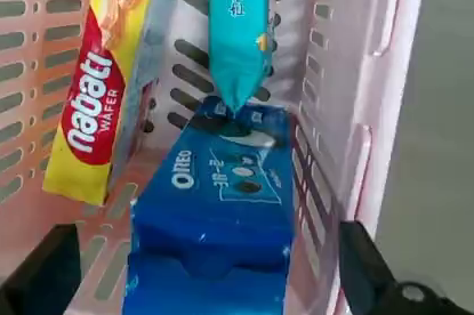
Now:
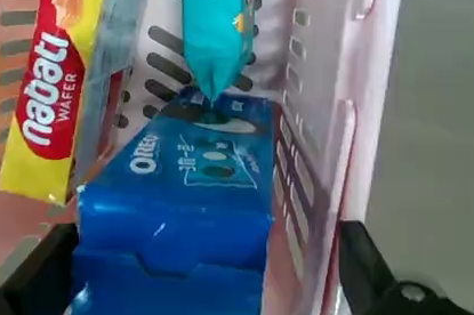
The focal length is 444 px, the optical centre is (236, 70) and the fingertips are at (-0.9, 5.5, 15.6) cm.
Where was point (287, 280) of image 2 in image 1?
[303, 277]
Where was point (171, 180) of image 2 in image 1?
[208, 196]
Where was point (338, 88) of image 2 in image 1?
[356, 113]
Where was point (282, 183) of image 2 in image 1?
[298, 189]
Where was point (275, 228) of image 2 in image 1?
[295, 235]
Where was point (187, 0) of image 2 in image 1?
[214, 19]
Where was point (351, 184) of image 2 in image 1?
[365, 197]
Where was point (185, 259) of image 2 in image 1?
[221, 264]
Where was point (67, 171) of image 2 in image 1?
[106, 176]
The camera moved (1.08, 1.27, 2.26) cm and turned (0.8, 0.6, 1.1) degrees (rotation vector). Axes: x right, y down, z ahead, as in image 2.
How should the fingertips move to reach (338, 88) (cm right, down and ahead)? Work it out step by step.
In image 1: (356, 113)
Lens distortion: small
Without the rotation = (356, 113) rotated by (-0.8, -0.6, -1.1) degrees = (352, 117)
Parallax in y = 117 - 88 = 29 px
Pixels from centre = 117 - 70 = 47 px
Depth = (focal length · move down - pixels from centre · move ahead) / parallax = (444 · 1.27 - 47 · 2.26) / 29 = (563.88 - 106.22) / 29 = 457.66 / 29 = 15.8 cm
Right of the camera = (x - centre x) · depth / focal length = (338 - 236) · 15.8 / 444 = 3.6 cm
Down from the camera = (y - centre y) · depth / focal length = (88 - 70) · 15.8 / 444 = 0.6 cm
Offset = (right, down, depth) - fingertips = (3.6, 0.6, 15.8) - (-0.9, 5.5, 15.6) = (4.5, -4.9, 0.2) cm
If I closed now, would that point be between the fingertips? no
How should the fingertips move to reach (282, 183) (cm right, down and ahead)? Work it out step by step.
In image 1: (298, 189)
Lens distortion: small
Without the rotation = (298, 189) rotated by (-0.8, -0.6, -1.1) degrees = (296, 194)
Parallax in x = 296 - 282 = 14 px
Pixels from centre = 296 - 236 = 60 px
Depth = (focal length · move right - pixels from centre · move ahead) / parallax = (444 · 1.08 - 60 · 2.26) / 14 = (479.52 - 135.6) / 14 = 343.92 / 14 = 24.6 cm
Right of the camera = (x - centre x) · depth / focal length = (282 - 236) · 24.6 / 444 = 2.5 cm
Down from the camera = (y - centre y) · depth / focal length = (183 - 70) · 24.6 / 444 = 6.3 cm
Offset = (right, down, depth) - fingertips = (2.5, 6.3, 24.6) - (-0.9, 5.5, 15.6) = (3.4, 0.8, 9.0) cm
If I closed now, would that point be between the fingertips? no
